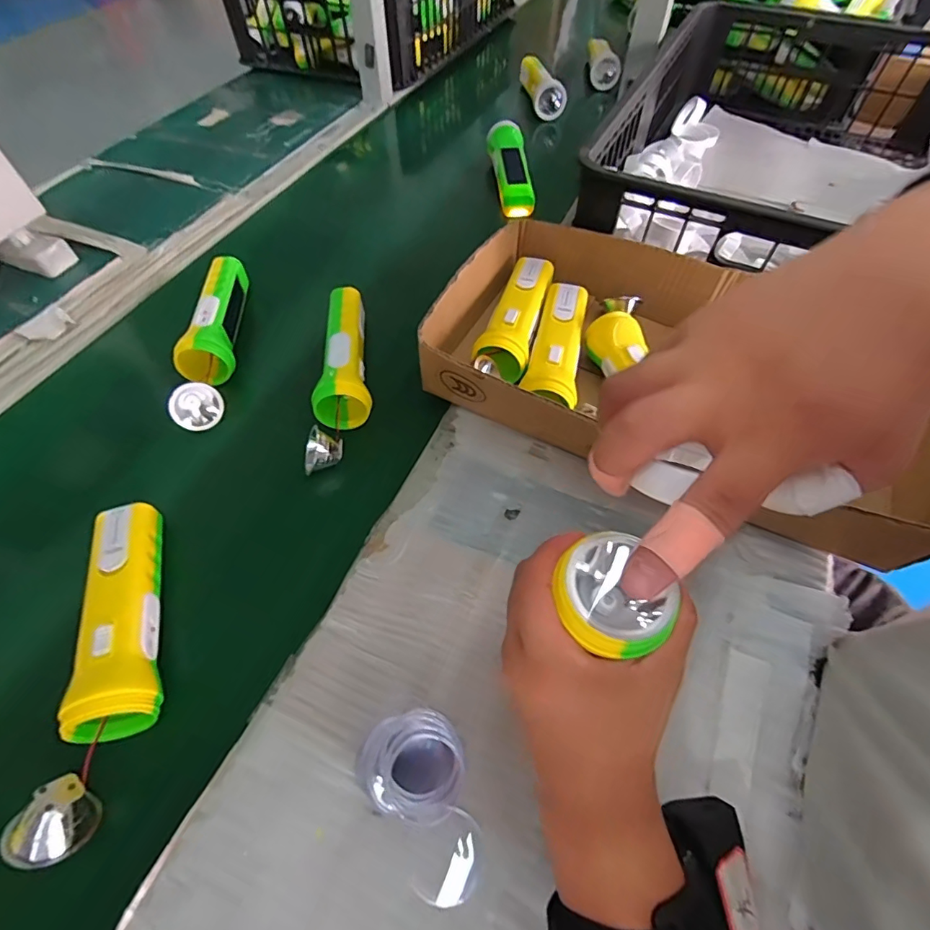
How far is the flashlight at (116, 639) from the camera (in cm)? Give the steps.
Edge pixels: (149, 504), (103, 743)
Real span ≈ 17.0 cm
Span in the image = sqrt((149 - 103)^2 + (743 - 504)^2) = 243 px
Focal length ≈ 490 px
Distance = focal length * real span / span in the image = 490 * 17.0 / 243 = 34.3 cm
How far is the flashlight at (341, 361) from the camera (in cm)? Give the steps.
Edge pixels: (341, 287), (341, 431)
Real span ≈ 14.2 cm
Span in the image = 431 - 287 = 144 px
Distance = focal length * real span / span in the image = 490 * 14.2 / 144 = 48.3 cm
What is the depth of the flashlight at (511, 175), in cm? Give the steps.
Edge pixels: (501, 120), (520, 218)
Real span ≈ 14.0 cm
Span in the image = sqrt((520 - 501)^2 + (218 - 120)^2) = 100 px
Distance = focal length * real span / span in the image = 490 * 14.0 / 100 = 68.6 cm
